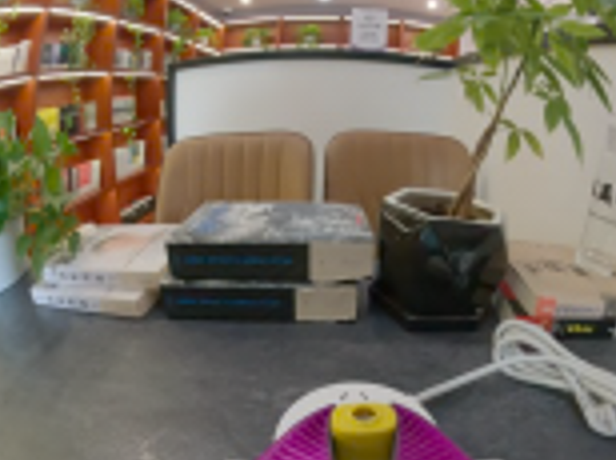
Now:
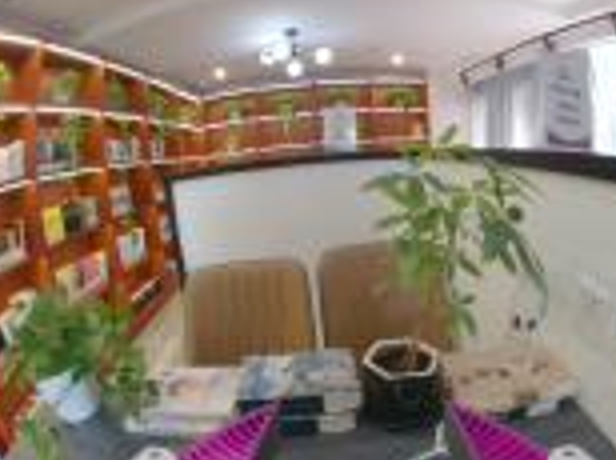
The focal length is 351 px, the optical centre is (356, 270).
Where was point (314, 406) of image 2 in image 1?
[292, 264]
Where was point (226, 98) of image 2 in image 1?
[249, 25]
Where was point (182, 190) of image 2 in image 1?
[185, 78]
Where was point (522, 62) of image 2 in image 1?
hidden
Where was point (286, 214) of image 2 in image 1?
[296, 109]
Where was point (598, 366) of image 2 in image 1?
out of view
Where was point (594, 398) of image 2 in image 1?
out of view
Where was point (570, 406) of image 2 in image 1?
out of view
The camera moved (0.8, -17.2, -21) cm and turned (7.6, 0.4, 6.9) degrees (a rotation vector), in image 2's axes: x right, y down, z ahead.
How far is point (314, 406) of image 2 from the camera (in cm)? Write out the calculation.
In image 1: (292, 264)
Lens distortion: too large to triangulate
Depth ≈ 52.9 cm
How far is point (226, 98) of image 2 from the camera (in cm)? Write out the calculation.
In image 1: (249, 25)
Lens distortion: too large to triangulate
Depth ≈ 427.3 cm
